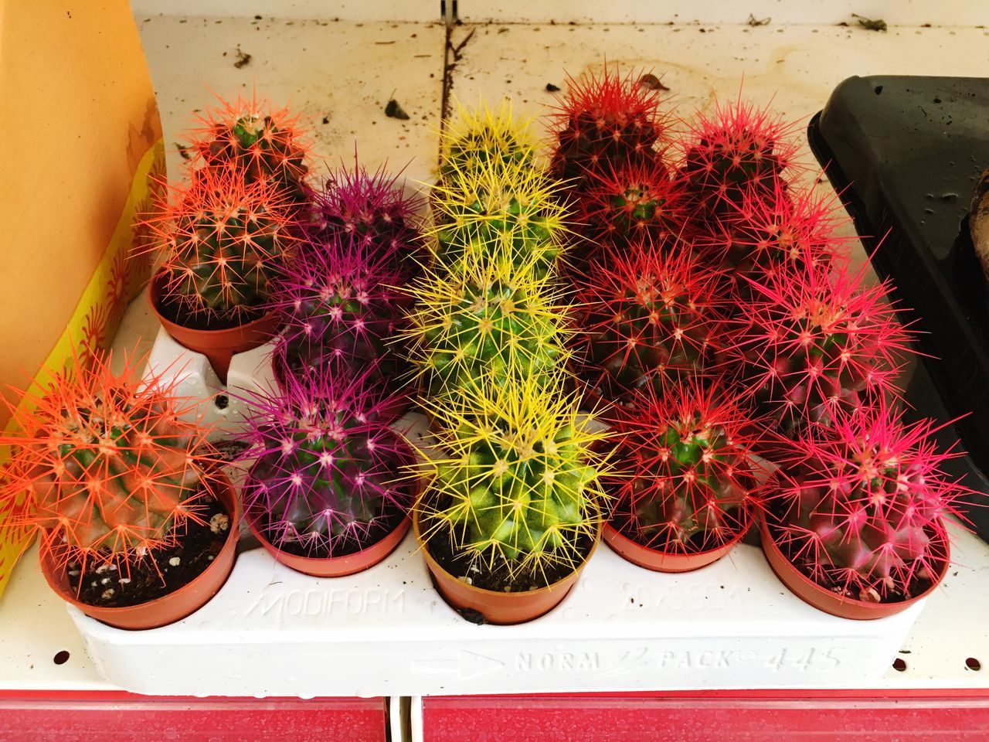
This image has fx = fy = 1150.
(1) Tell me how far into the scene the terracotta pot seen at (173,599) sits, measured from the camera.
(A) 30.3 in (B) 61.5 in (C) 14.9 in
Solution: (C) 14.9 in
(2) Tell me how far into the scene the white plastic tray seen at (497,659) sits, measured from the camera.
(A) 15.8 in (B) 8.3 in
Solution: (A) 15.8 in
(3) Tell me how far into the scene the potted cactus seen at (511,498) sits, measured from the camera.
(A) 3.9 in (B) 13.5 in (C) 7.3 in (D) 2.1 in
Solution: (B) 13.5 in
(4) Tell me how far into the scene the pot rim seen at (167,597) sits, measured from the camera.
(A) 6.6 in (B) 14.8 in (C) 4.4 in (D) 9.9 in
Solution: (B) 14.8 in
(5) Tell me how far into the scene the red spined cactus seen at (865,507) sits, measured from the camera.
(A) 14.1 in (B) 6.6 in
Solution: (A) 14.1 in
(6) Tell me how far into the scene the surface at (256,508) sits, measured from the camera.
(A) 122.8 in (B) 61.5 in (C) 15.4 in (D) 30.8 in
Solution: (C) 15.4 in
